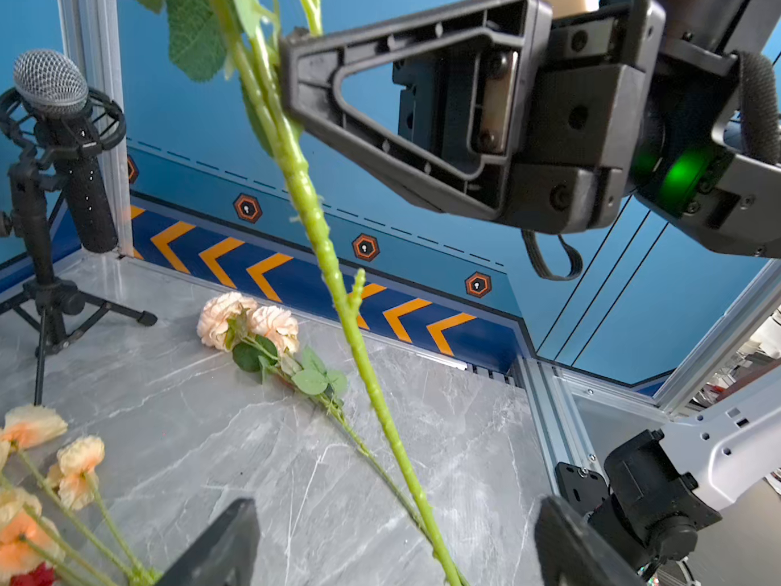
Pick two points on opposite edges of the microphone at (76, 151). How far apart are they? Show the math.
Real size ~ 22.6 cm
Opposite edges: (36, 49), (114, 247)
Apparent size = sqrt((114 - 36)**2 + (247 - 49)**2) = 213 px
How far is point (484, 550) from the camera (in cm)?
39.4
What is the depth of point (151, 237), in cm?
65.3
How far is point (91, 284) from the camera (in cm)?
52.9
